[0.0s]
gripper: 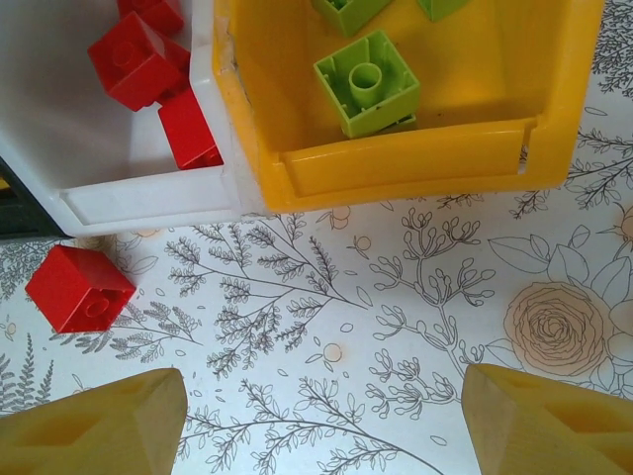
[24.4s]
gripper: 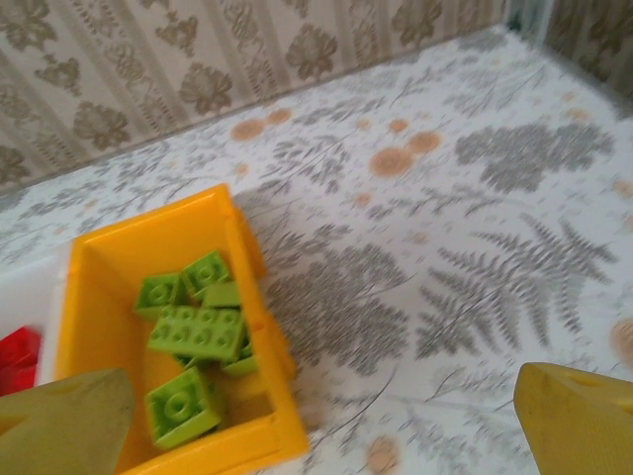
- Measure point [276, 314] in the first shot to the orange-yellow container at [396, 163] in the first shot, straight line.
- approx. 98 millimetres
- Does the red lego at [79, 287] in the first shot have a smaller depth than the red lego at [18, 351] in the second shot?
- yes
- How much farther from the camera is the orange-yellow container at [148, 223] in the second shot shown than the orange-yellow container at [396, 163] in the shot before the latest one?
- 127 millimetres
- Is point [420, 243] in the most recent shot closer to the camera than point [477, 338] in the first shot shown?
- no
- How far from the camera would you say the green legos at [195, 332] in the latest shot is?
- approx. 259 millimetres
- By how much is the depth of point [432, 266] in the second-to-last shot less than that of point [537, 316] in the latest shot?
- 78 millimetres
